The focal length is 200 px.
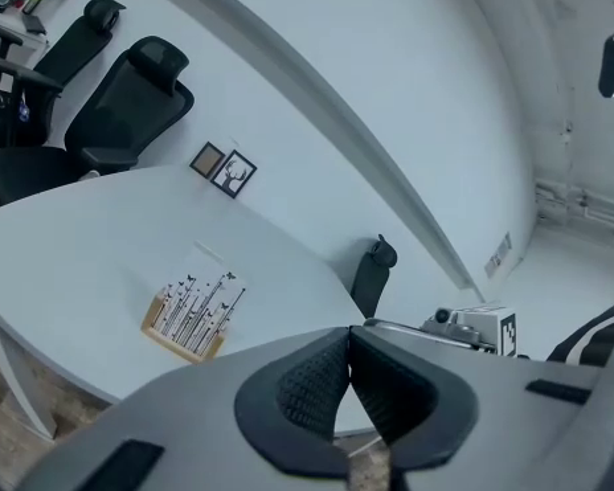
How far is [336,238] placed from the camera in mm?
1186

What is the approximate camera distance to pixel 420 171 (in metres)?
0.963

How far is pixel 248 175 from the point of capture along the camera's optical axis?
960 millimetres

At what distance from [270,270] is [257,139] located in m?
0.662

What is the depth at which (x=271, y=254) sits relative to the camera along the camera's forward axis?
0.731 m

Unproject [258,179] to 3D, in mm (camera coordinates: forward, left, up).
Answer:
(982, 248, 327)

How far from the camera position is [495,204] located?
1.202m

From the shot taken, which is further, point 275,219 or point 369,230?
point 369,230

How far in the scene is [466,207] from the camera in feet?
3.721

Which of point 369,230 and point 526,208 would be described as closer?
point 369,230

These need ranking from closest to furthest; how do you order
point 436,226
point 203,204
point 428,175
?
point 203,204 → point 428,175 → point 436,226

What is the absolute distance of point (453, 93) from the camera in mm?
800

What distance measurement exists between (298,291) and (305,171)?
2.138 ft

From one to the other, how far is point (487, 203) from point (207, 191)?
1.887 m

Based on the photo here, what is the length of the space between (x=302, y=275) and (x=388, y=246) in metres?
0.662

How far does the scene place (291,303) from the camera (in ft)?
1.748

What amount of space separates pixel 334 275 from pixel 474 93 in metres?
1.508

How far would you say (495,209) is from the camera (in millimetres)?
1221

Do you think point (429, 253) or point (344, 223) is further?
point (429, 253)

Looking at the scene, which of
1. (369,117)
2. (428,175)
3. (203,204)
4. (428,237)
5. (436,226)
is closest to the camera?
(203,204)

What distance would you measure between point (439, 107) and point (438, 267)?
1274 millimetres

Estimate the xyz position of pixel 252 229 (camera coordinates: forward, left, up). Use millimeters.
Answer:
(810, 221, 62)

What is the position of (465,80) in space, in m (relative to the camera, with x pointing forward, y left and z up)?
(0.767, -0.940, 1.061)
